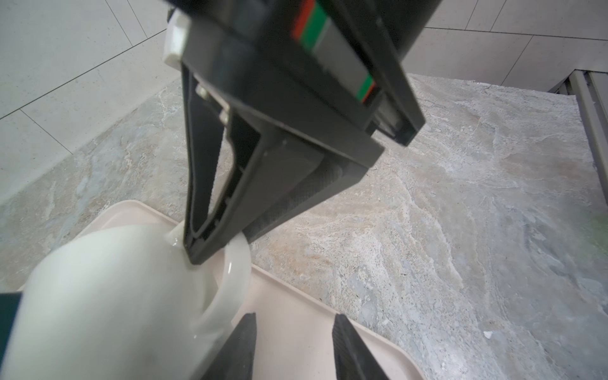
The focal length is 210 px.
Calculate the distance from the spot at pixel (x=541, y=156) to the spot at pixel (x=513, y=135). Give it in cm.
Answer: About 4.1 centimetres
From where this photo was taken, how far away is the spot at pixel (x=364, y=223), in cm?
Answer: About 23.8 centimetres
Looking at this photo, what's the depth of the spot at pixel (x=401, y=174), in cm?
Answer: About 27.3 centimetres
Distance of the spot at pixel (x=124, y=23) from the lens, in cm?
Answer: About 39.2 centimetres
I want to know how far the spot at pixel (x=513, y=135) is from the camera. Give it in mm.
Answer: About 293 millimetres
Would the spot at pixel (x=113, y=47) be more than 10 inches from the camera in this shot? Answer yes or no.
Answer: Yes
